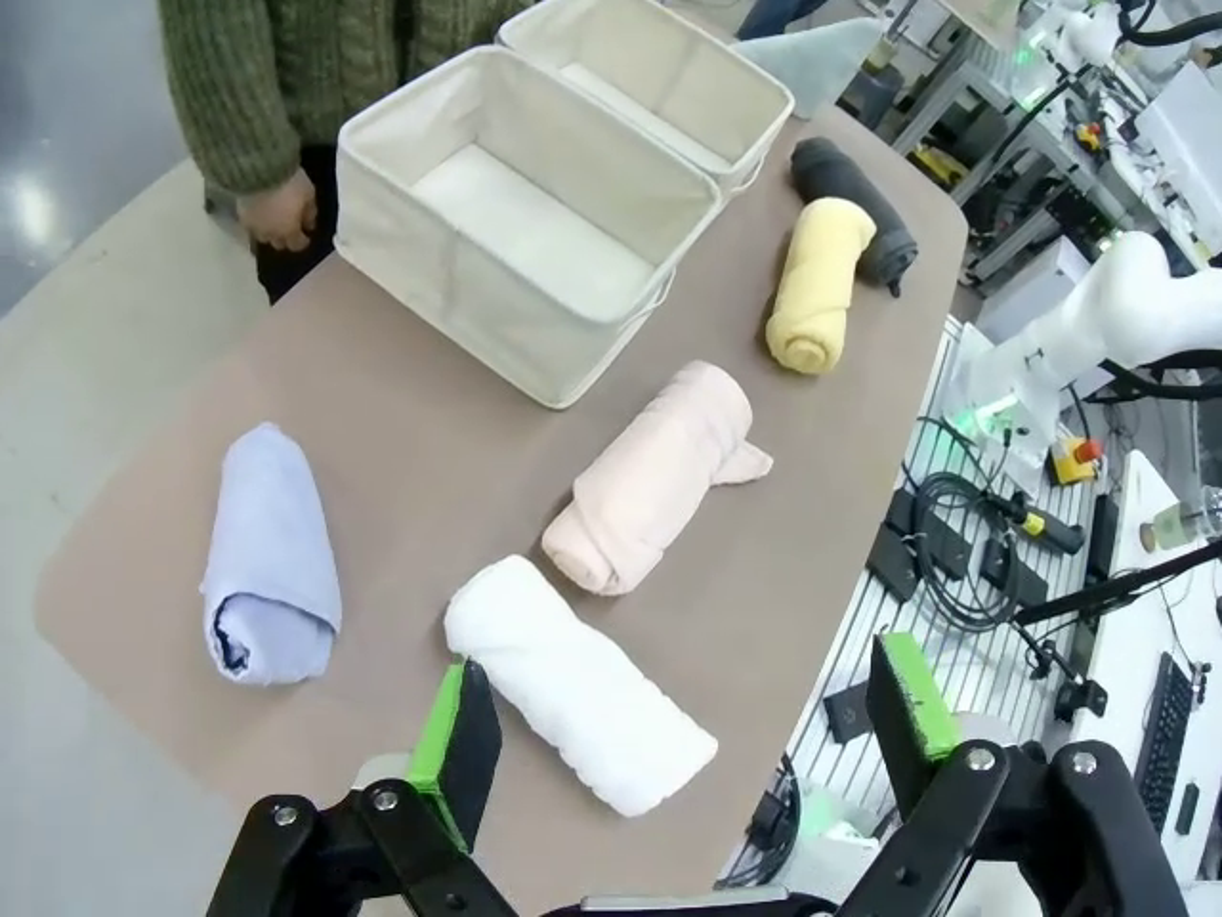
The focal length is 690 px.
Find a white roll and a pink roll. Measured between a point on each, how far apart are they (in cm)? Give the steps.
White roll: pixel (573, 688), depth ~ 45.7 cm
Pink roll: pixel (652, 476), depth ~ 53.1 cm
Gap in the image plane ~ 15.5 cm
Depth gap = 53.1 - 45.7 = 7.4 cm
Distance = sqrt(gap in the image plane**2 + depth gap**2) = sqrt(15.5**2 + 7.4**2) = 17.2 cm
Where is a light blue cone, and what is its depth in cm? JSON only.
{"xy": [266, 553], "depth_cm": 36.3}
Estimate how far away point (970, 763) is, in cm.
8.7
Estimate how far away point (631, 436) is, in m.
0.548
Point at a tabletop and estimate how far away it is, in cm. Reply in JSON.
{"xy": [440, 411], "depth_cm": 57.4}
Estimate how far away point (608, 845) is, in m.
0.488
